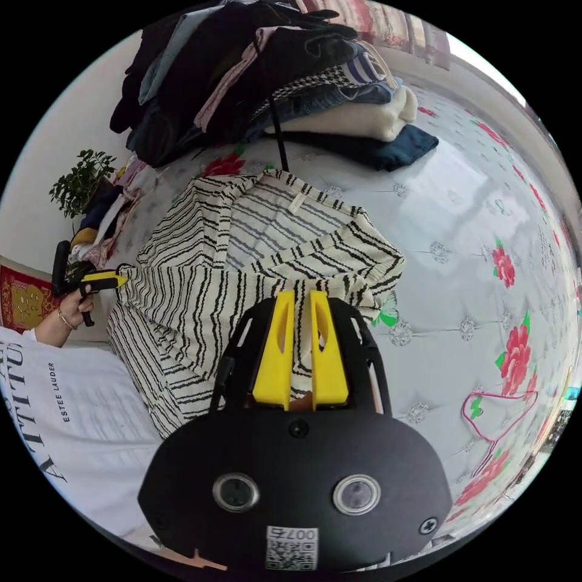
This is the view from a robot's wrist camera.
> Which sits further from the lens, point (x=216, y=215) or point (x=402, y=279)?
point (x=216, y=215)
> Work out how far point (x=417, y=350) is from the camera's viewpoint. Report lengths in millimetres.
177 mm
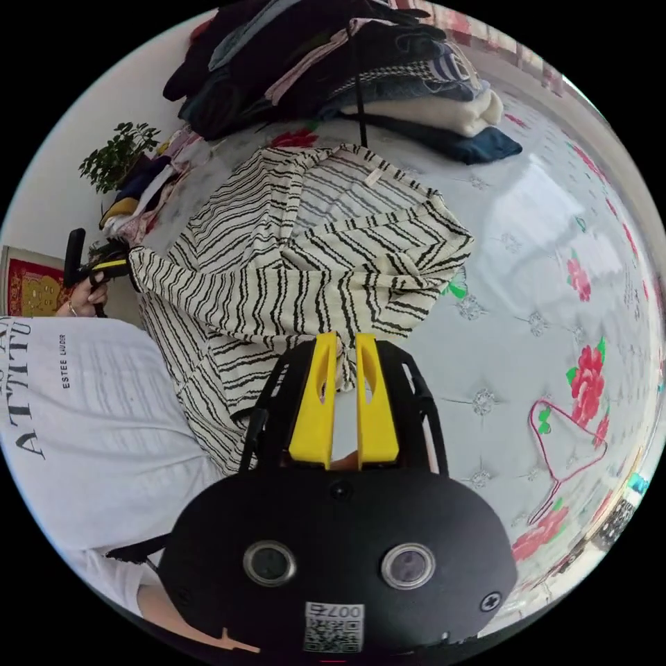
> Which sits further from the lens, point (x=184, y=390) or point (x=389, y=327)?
point (x=184, y=390)
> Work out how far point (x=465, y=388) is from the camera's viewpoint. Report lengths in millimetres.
202 mm
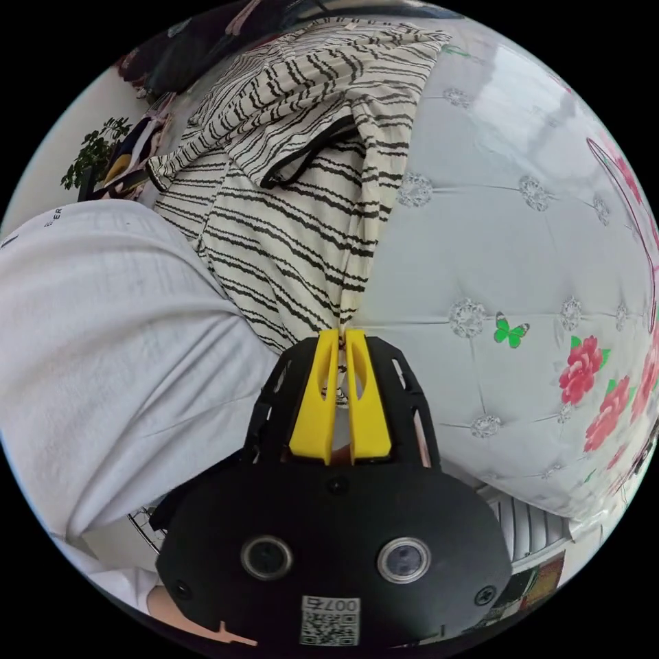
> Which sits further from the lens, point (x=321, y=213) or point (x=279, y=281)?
point (x=279, y=281)
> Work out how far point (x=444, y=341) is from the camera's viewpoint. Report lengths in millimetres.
148 mm
